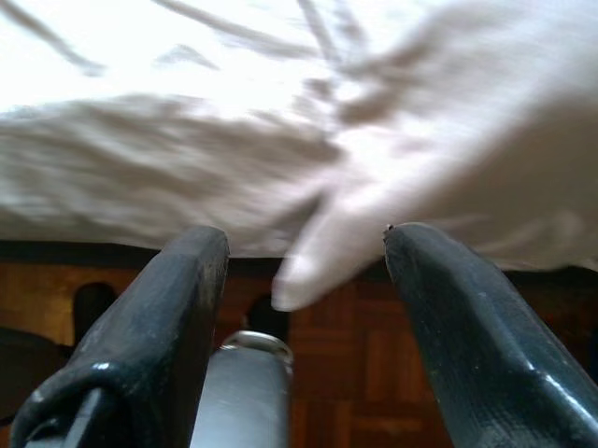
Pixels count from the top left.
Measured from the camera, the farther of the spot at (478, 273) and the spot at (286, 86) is the spot at (286, 86).
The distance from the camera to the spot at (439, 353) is 75 mm.
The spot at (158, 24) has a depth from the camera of 238 mm.
